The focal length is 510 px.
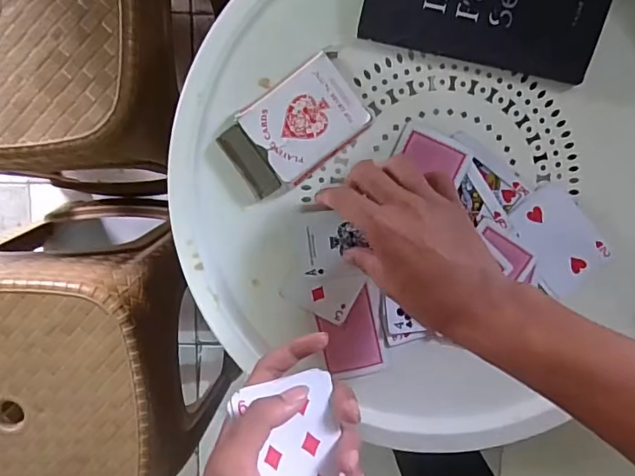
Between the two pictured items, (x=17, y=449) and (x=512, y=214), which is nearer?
(x=512, y=214)

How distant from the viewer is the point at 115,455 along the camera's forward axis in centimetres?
51.1

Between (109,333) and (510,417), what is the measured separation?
1.227 ft

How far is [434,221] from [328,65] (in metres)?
0.154

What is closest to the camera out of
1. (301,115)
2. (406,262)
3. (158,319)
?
(406,262)

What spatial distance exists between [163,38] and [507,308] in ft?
1.393

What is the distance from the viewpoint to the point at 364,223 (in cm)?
35.2

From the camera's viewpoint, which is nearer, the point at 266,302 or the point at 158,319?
the point at 266,302

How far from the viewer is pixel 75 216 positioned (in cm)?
78.4

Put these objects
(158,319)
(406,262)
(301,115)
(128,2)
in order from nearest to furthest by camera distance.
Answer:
(406,262)
(301,115)
(128,2)
(158,319)

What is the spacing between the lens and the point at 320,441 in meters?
0.328

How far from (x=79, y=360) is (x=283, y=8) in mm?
377

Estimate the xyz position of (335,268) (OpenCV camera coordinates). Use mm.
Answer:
(16, 27, 442)

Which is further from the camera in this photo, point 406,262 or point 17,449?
point 17,449

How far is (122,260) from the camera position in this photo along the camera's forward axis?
0.566 m

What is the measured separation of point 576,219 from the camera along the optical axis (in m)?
0.443

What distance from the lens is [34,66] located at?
45.7 cm

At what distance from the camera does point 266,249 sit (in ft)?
1.450

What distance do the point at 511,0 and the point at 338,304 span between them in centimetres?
28.2

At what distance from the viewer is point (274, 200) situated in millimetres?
436

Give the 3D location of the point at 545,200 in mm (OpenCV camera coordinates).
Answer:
(196, -32, 441)

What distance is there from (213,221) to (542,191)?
11.13 inches

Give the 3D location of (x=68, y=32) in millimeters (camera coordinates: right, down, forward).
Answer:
(-225, -186, 455)
